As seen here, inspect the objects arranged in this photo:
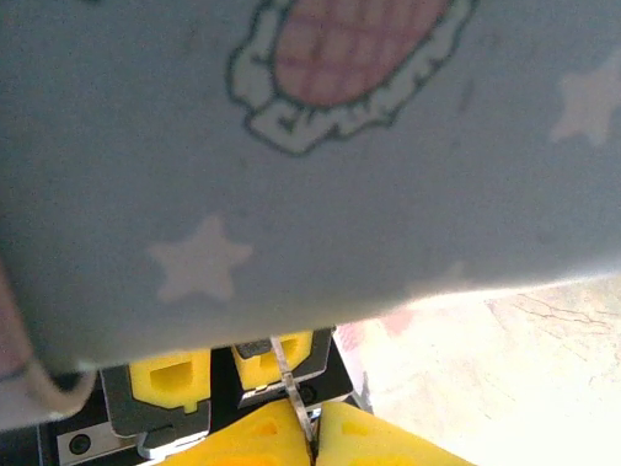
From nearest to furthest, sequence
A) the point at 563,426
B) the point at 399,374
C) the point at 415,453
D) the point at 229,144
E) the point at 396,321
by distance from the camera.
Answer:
the point at 229,144, the point at 415,453, the point at 563,426, the point at 396,321, the point at 399,374

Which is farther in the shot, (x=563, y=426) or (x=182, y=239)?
(x=563, y=426)

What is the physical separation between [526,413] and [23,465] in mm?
189

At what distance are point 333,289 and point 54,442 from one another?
135mm

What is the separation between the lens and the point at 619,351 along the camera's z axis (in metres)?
0.098

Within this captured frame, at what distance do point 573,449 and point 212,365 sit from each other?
10.3cm

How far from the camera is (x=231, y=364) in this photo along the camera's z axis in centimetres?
14.7

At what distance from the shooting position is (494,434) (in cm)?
17.5

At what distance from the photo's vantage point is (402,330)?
0.250 m

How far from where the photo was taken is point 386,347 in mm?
297

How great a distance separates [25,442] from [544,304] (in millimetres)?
199

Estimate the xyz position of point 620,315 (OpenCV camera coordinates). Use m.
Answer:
(0.061, 0.016, 0.095)

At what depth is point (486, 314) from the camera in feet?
0.498

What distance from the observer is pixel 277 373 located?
0.145m

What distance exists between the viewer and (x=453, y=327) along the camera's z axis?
182 mm

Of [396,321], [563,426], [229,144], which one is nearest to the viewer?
[229,144]

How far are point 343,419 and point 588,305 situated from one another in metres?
0.061

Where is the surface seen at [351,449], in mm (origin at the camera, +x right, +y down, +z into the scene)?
(6, 32, 71)

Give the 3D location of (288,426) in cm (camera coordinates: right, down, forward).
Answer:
(-0.4, 3.2, 7.8)

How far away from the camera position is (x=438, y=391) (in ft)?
0.737

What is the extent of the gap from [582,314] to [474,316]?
55mm

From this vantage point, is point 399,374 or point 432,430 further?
point 399,374
